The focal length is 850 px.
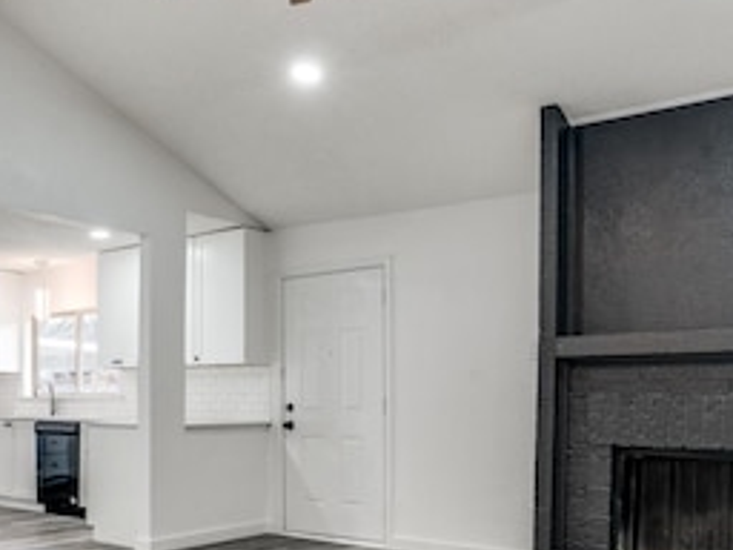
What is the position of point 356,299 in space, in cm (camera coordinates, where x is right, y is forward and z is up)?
(-11, 658, -20)

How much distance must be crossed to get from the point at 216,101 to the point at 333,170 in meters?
1.01

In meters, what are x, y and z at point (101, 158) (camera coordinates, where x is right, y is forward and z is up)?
(-1.75, 5.51, 0.76)

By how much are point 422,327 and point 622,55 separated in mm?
2248

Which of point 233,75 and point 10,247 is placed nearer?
point 233,75

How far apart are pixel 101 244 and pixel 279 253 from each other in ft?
4.80

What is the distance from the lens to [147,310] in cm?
573

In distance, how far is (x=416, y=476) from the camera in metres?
6.12

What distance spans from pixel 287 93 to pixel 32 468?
4.59 m

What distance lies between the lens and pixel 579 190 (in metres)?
5.30

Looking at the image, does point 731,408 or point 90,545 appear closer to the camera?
point 731,408

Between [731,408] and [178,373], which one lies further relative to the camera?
[178,373]

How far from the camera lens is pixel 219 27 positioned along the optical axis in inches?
188

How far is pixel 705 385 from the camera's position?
4773 mm

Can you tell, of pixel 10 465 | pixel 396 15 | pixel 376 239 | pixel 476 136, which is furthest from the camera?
pixel 10 465

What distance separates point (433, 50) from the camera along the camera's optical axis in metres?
4.84

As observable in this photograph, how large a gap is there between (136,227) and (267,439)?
6.88ft

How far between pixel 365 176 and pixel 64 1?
2280 millimetres

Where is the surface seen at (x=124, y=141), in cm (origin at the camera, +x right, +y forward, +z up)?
(-165, 572, 90)

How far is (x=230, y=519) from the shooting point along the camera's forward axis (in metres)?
6.30

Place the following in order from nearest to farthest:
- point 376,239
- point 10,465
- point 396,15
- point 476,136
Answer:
point 396,15 → point 476,136 → point 376,239 → point 10,465

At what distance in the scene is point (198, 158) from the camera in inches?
243

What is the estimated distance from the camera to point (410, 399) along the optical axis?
624 cm
